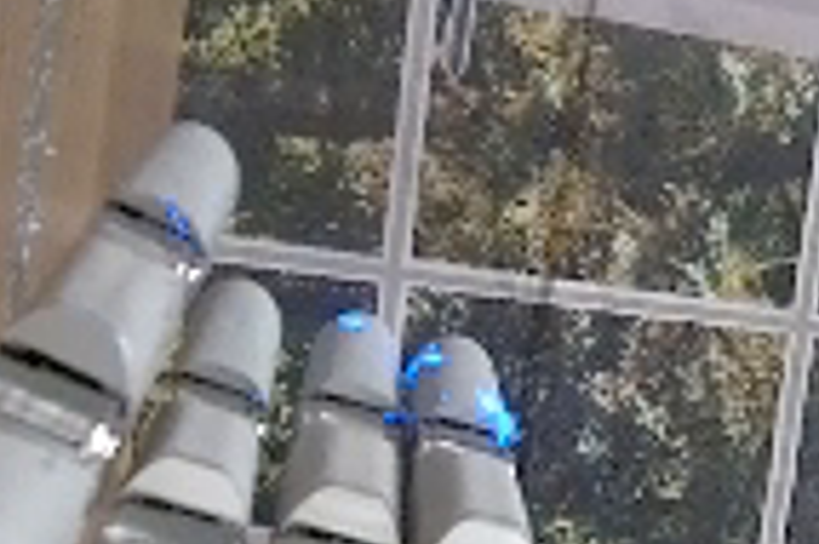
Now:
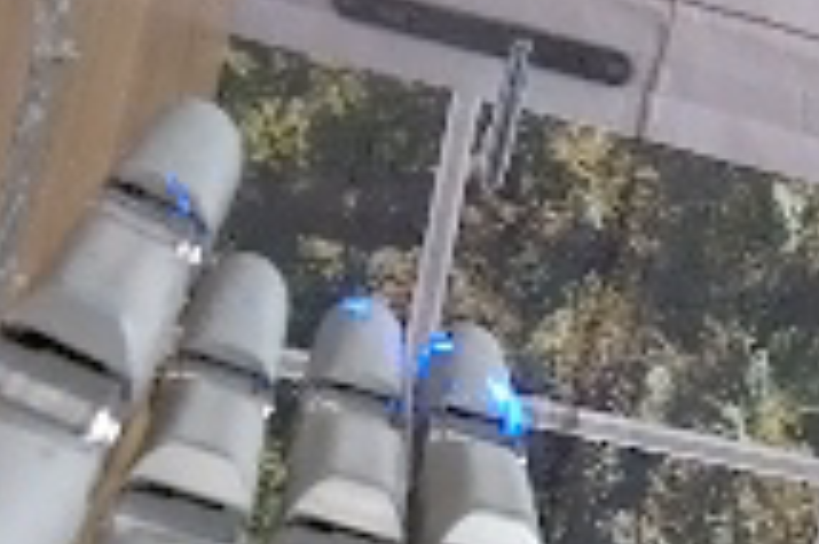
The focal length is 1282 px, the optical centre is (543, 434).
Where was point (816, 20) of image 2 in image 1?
out of view
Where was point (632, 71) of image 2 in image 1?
out of view
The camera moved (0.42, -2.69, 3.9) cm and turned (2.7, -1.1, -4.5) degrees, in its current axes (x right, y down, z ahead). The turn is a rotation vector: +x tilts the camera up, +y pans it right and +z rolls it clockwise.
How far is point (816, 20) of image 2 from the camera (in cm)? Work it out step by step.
Same point in image 1: out of view, so can't triangulate
Estimated depth ≈ 54.3 cm
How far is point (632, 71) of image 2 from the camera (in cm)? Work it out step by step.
Same point in image 1: out of view, so can't triangulate
Estimated depth ≈ 53.5 cm
